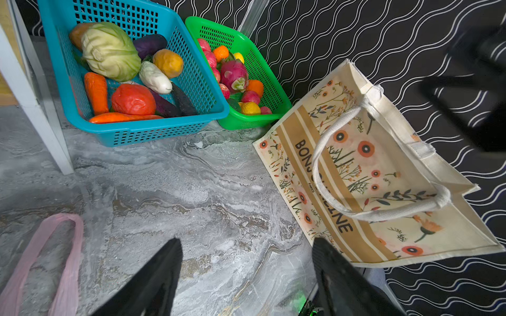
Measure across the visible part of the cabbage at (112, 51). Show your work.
Physical span ≈ 8.9 cm
Opposite edges: (89, 66), (131, 40)
Apparent span = √((131 − 89)² + (66 − 40)²) = 49 px
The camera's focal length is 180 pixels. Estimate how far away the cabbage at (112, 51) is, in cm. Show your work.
Distance = focal length × physical span / apparent span = 180 × 8.9 / 49 = 32.7 cm
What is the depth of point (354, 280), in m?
0.06
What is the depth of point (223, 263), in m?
0.33
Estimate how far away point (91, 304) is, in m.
0.23
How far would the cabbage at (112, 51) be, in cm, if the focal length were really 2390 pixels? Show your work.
Distance = focal length × physical span / apparent span = 2390 × 8.9 / 49 = 434.1 cm
